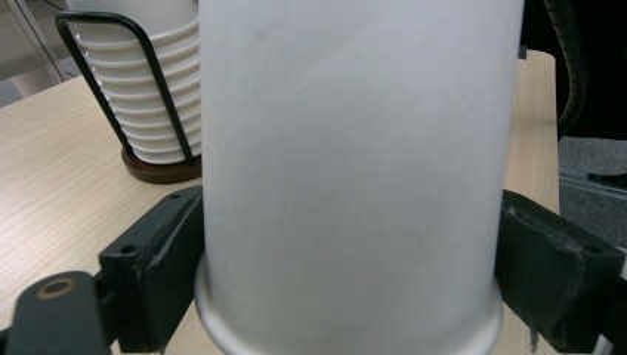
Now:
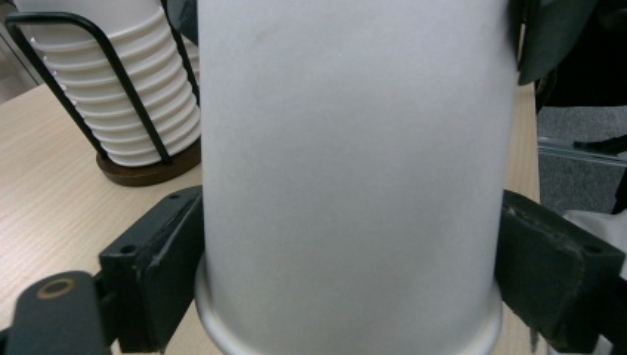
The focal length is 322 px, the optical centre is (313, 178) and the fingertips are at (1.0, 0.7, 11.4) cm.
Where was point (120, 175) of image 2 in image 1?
[143, 171]
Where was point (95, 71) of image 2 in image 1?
[133, 70]
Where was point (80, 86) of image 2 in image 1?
[116, 83]
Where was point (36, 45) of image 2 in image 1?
[80, 41]
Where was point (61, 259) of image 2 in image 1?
[81, 249]
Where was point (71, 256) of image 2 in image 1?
[92, 247]
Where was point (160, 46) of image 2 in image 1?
[197, 49]
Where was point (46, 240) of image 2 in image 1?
[69, 229]
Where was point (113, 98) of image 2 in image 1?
[146, 96]
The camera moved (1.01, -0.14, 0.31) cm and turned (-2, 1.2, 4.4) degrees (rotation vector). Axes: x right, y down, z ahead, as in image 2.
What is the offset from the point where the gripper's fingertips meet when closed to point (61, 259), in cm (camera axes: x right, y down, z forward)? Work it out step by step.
Match in image 1: (81, 249)
Lens distortion: small, but the shift is too small to rely on once the turn is undone
Depth ≈ 21.1 cm
Right of the camera ≈ -16.7 cm
Down from the camera ≈ 5.4 cm
Offset = (right, down, depth) - fingertips = (-16.7, 5.4, 21.1) - (1.0, 0.7, 11.4) = (-17.7, 4.7, 9.7) cm
Between the fingers? no
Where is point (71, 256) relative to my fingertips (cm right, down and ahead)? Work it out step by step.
Match in image 1: (92, 247)
Lens distortion: small
Without the rotation = (92, 247) rotated by (2, -1.2, -4.4) degrees = (89, 253)
Disparity in x = 89 - 71 = 18 px
Pixels from centre = 89 - 313 = -224 px
Depth = (focal length · move right - pixels from centre · move ahead) / disparity = (322 · 1.01 - (-224) · 0.31) / 18 = (325.22 - (-69.44)) / 18 = 394.66 / 18 = 21.9 cm
Right of the camera ≈ -16.7 cm
Down from the camera ≈ 5.4 cm
Offset = (right, down, depth) - fingertips = (-16.7, 5.4, 21.9) - (1.0, 0.7, 11.4) = (-17.7, 4.7, 10.5) cm
Between the fingers? no
